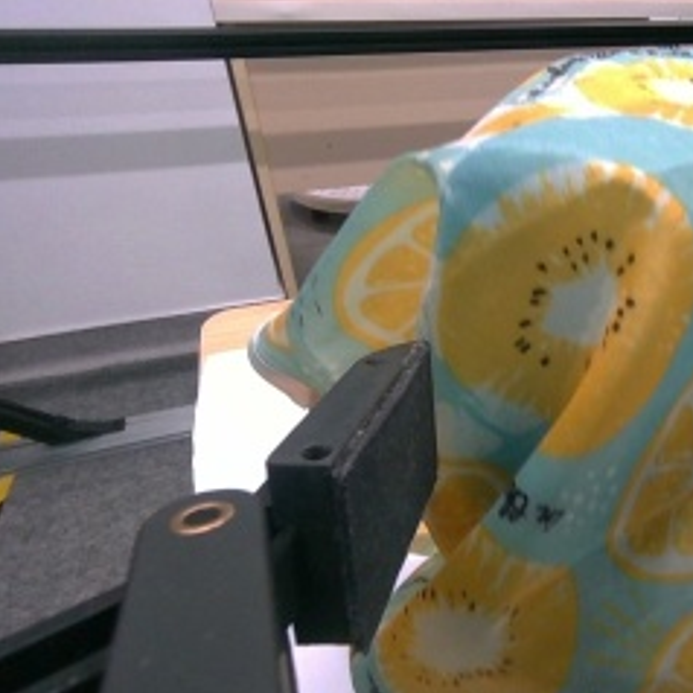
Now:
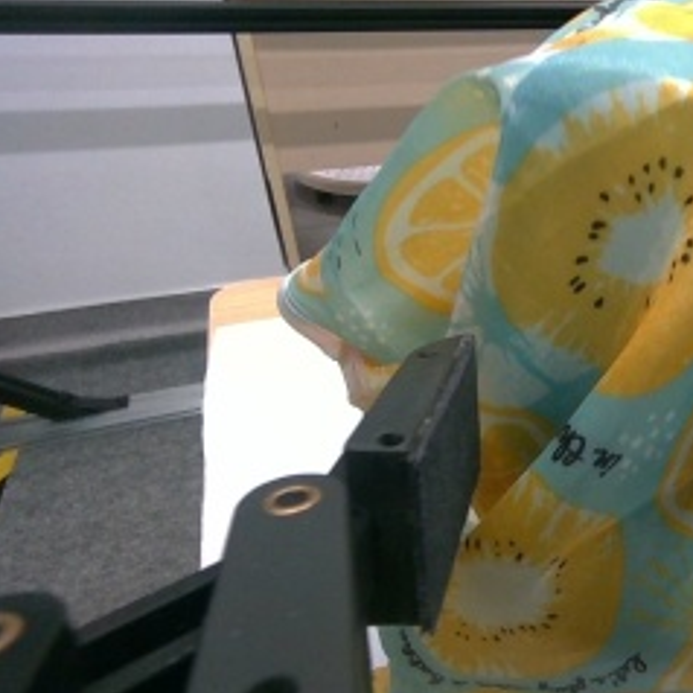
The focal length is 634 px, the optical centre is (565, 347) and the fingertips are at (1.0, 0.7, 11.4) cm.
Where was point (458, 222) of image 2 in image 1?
[414, 281]
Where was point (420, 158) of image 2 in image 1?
[372, 229]
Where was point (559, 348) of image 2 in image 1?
[509, 403]
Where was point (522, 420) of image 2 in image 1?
[478, 470]
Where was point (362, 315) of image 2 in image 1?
[327, 369]
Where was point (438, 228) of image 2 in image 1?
[394, 288]
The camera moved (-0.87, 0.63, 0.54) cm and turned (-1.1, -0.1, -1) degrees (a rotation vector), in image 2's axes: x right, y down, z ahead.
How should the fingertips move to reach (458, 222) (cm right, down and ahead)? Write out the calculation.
Same point in image 1: (414, 281)
Lens distortion: small
Corrected for the turn = (414, 281) rotated by (1.1, 0.1, 1) degrees = (416, 266)
Disparity in y = 266 − 222 = 44 px
Pixels from centre = 266 − 347 = -81 px
Depth = (focal length × move down − pixels from centre × move ahead) ÷ disparity = (634 × 0.63 − (-81) × 0.54) ÷ 44 = (399.42 − (-43.74)) ÷ 44 = 443.16 ÷ 44 = 10.1 cm
Right of the camera = (x − centre x) × depth ÷ focal length = (458 − 565) × 10.1 ÷ 634 = -1.7 cm
Down from the camera = (y − centre y) × depth ÷ focal length = (222 − 347) × 10.1 ÷ 634 = -2.0 cm
Offset = (right, down, depth) − fingertips = (-1.7, -2.0, 10.1) − (1.0, 0.7, 11.4) = (-2.7, -2.7, -1.3) cm
If I closed now, would that point be between the fingertips? no
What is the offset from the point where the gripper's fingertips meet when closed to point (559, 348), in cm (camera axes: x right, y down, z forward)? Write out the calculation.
Same point in image 1: (509, 403)
Lens distortion: small
Corrected for the turn = (509, 403) rotated by (1.1, 0.1, 1) degrees = (509, 390)
Disparity in x = 509 − 559 = -50 px
Pixels from centre = 509 − 565 = -56 px
Depth = (focal length × move right − pixels from centre × move ahead) ÷ disparity = (634 × (-0.87) − (-56) × 0.54) ÷ (-50) = (-551.58 − (-30.24)) ÷ (-50) = -521.34 ÷ (-50) = 10.4 cm
Right of the camera = (x − centre x) × depth ÷ focal length = (559 − 565) × 10.4 ÷ 634 = -0.1 cm
Down from the camera = (y − centre y) × depth ÷ focal length = (348 − 347) × 10.4 ÷ 634 = 0.0 cm
Offset = (right, down, depth) − fingertips = (-0.1, 0.0, 10.4) − (1.0, 0.7, 11.4) = (-1.1, -0.7, -1.0) cm
If I closed now, would that point be between the fingertips? yes
